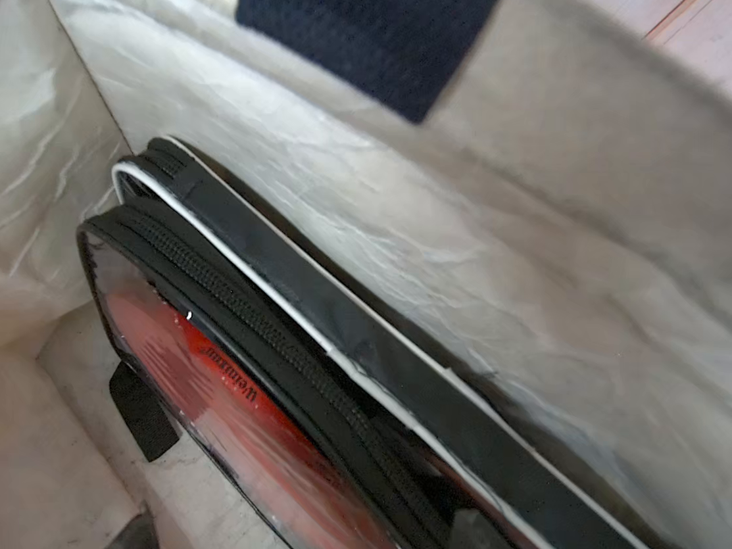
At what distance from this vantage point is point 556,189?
0.280 ft

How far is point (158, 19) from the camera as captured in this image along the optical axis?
0.088 m

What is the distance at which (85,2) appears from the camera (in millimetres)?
92

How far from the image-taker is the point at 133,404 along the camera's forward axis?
0.775ft

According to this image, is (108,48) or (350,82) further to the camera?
(108,48)

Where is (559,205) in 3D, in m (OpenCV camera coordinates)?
(0.035, -0.012, 0.088)

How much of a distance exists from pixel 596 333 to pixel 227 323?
0.310 ft

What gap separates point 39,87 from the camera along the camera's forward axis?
111mm

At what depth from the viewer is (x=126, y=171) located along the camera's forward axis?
0.130m

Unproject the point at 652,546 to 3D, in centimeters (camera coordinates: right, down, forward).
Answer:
(9.0, 8.1, 15.0)

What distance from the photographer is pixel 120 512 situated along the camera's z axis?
214mm

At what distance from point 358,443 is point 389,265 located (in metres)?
0.049

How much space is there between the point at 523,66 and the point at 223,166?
9.2 cm

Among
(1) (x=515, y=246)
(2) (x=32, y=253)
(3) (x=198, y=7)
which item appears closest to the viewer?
(3) (x=198, y=7)

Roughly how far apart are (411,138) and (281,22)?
3.1cm

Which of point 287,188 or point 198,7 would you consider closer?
point 198,7

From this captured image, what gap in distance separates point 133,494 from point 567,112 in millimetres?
257

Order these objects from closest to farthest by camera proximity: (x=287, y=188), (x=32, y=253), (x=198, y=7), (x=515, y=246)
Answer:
(x=198, y=7)
(x=515, y=246)
(x=287, y=188)
(x=32, y=253)

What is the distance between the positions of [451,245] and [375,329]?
3.8 centimetres

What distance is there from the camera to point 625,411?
124 millimetres

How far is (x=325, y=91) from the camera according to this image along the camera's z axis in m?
0.086

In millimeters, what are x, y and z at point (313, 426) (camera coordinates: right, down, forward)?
(-16, 40, 123)

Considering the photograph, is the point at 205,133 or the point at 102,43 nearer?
the point at 102,43
